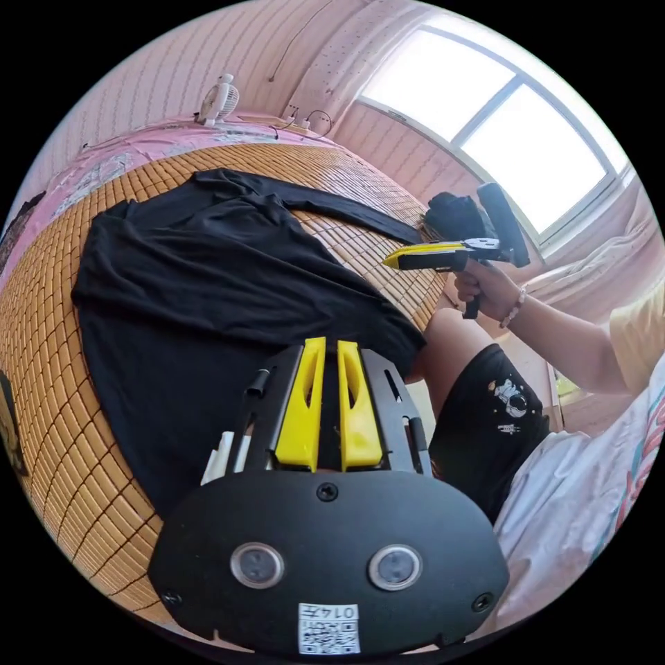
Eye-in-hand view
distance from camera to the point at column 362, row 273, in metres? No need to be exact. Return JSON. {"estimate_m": 0.31}
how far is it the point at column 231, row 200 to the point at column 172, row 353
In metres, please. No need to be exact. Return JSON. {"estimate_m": 0.26}
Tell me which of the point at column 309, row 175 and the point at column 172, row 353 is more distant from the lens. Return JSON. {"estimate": "point at column 309, row 175"}
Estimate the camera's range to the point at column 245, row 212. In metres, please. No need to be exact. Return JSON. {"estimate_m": 0.24}
